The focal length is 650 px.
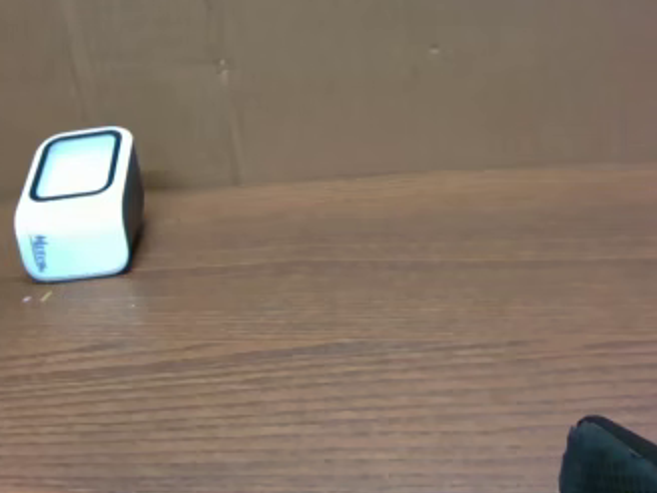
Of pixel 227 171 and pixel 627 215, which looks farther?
pixel 227 171

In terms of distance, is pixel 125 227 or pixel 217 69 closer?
pixel 125 227

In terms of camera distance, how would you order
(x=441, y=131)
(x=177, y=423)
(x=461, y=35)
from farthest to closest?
(x=441, y=131) → (x=461, y=35) → (x=177, y=423)

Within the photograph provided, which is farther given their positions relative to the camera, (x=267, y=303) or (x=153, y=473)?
(x=267, y=303)

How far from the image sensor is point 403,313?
0.439 metres

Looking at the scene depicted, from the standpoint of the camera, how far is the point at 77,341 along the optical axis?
1.450ft

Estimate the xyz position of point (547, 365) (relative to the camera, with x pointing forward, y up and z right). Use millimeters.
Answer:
(383, -66, 121)

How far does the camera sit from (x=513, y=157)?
0.620 metres

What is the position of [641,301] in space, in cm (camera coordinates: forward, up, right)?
(42.8, -3.3, 19.3)

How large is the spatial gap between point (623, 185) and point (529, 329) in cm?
22.4

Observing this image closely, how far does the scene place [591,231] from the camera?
0.508m

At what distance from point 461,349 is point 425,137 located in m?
0.270

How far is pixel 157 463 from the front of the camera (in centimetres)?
34.0

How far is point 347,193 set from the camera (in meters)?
0.613

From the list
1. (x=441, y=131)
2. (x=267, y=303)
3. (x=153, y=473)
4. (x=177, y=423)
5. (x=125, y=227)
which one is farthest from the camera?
(x=441, y=131)

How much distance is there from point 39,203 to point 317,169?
26.7cm

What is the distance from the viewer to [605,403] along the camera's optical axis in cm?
35.6

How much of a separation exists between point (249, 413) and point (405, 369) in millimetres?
94

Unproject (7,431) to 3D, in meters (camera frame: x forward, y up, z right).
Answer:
(0.369, -0.109, -0.189)

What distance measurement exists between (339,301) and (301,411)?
4.21 inches

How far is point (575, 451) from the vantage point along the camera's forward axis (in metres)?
0.097

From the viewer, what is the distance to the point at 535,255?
1.597 ft

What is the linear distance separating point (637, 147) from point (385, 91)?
228 mm
